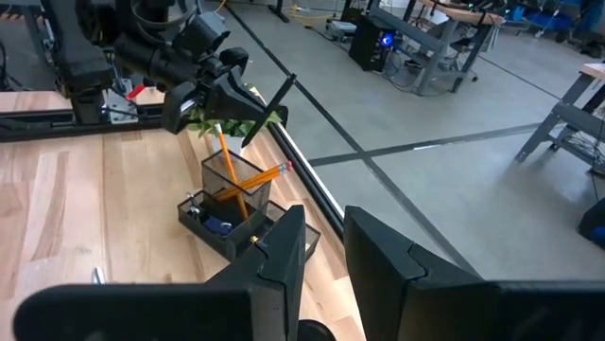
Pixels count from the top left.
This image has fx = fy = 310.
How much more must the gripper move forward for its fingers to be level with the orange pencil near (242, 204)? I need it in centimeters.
About 34.7 cm along the axis.

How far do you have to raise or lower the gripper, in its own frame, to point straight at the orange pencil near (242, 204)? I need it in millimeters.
It's 172 mm down in the gripper's frame.

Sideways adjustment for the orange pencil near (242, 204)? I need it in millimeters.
Estimate: 105 mm left.

